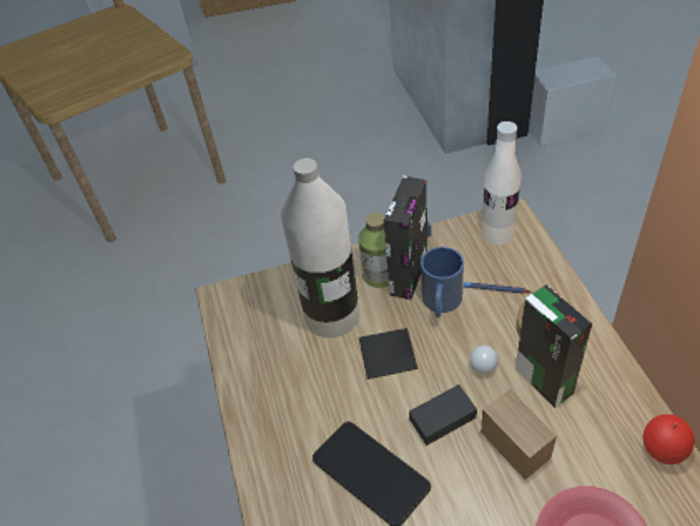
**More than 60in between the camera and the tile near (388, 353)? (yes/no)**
no

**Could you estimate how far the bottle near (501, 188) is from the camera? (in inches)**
43.7in

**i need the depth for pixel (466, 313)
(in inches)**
43.8in

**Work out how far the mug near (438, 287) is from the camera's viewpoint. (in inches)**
41.7in

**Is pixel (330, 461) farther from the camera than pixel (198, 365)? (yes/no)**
no

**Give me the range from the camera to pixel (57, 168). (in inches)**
94.5in

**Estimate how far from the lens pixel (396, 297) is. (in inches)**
45.2in

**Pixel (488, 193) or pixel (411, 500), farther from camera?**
pixel (488, 193)

